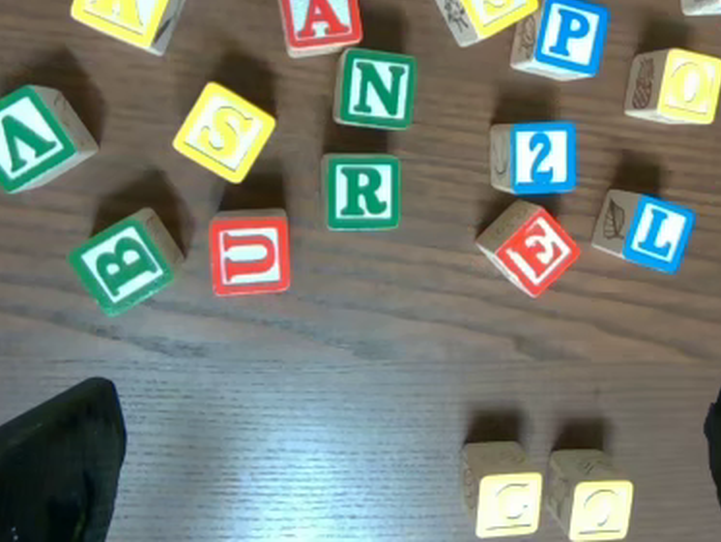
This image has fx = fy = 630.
Does the wooden block at (124, 262) have to be pushed rightward to align with the gripper, assuming the gripper remains in place?
yes

For alignment with the gripper, which side of the frame should the cube at (227, 126) be shifted toward?
right

The direction from the cube at (227, 126) to the wooden block at (124, 262) in the image: down or up?
down

Would the fingertips undershoot the level of the cube at (227, 126) were the gripper moved 10 inches forward along its axis?
no

